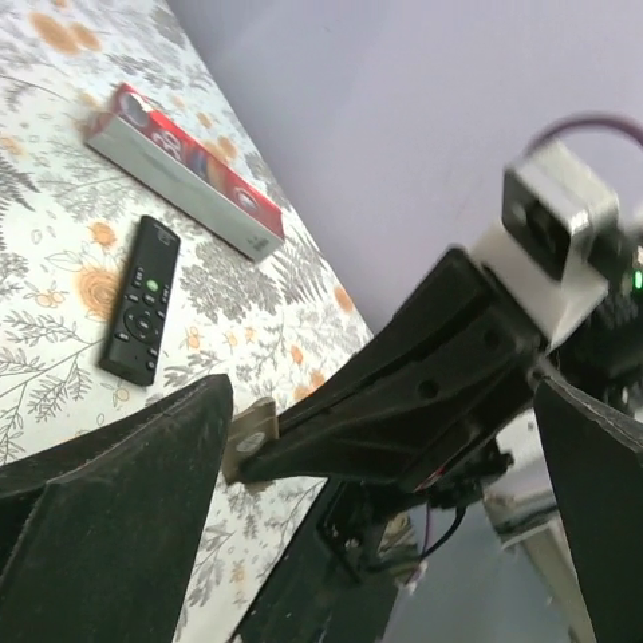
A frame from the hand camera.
[request] Side of the box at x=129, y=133 with respect to the end effector: left or right? Reply in plain English.
[reply] The side of the gripper that the box is on is the left.
[request] Could you work out how far sideways the hand has to go to line up with the slim black remote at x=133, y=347? Reply in plain English.
[reply] With respect to the gripper tips, the lateral displacement of the slim black remote is 175 millimeters to the left.
[request] Would the hand remain short of the slim black remote following a 59 millimeters forward move along its axis? Write 1 for yes and 0 for no.
[reply] 1
[request] How much reach is still needed along the approach axis to get level with the box? Reply in plain English.
[reply] The forward offset of the box from the gripper's fingertips along the tool axis is 308 millimeters.
